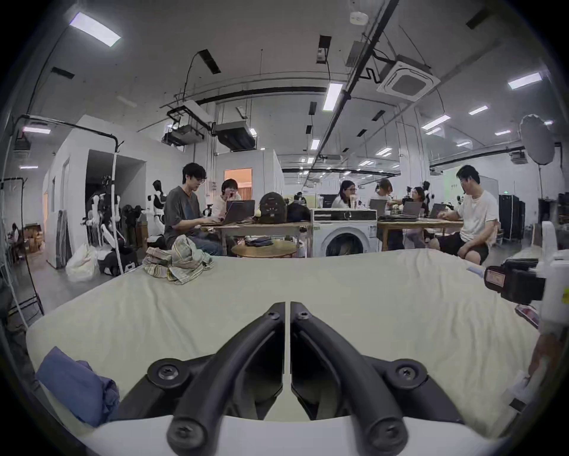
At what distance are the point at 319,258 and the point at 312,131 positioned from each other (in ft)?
22.729

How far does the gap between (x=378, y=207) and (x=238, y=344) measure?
6.493 feet

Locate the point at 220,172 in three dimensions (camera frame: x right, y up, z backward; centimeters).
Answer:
(-241.4, 209.3, -586.8)

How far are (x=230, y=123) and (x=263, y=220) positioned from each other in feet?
15.349

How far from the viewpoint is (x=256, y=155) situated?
589.9cm

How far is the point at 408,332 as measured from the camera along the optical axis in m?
0.292

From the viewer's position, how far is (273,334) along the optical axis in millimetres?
76

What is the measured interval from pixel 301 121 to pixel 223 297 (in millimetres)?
7158

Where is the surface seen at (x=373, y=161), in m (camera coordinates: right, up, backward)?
(4.221, 3.190, -6.890)

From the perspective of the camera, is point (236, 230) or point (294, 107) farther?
point (294, 107)

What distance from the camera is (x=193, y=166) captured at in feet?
4.561

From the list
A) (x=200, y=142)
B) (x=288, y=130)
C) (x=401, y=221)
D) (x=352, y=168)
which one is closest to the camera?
(x=401, y=221)

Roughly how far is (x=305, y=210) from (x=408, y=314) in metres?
1.232

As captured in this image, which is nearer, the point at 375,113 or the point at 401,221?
the point at 401,221

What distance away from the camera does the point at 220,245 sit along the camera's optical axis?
4.898 ft

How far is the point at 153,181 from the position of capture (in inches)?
146.49

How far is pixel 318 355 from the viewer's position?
0.198 ft

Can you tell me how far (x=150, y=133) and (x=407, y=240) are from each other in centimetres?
733.7

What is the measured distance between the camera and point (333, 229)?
1.365 metres

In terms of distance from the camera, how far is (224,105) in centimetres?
496.7

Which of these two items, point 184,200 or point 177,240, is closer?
point 177,240

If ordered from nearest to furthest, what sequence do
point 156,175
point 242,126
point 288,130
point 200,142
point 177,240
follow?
1. point 177,240
2. point 156,175
3. point 242,126
4. point 200,142
5. point 288,130

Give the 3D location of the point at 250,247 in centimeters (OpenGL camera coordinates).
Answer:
(-37.9, -21.6, -186.1)
